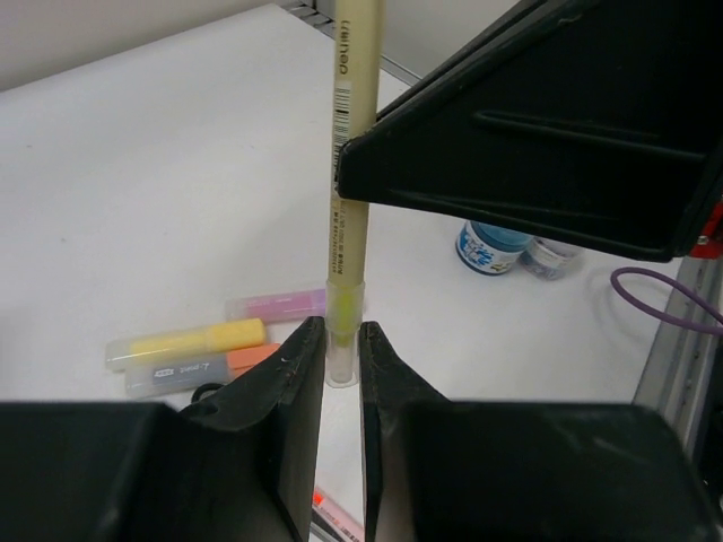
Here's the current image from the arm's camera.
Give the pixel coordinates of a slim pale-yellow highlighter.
(350, 239)

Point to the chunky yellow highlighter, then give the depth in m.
(186, 342), 0.339 m

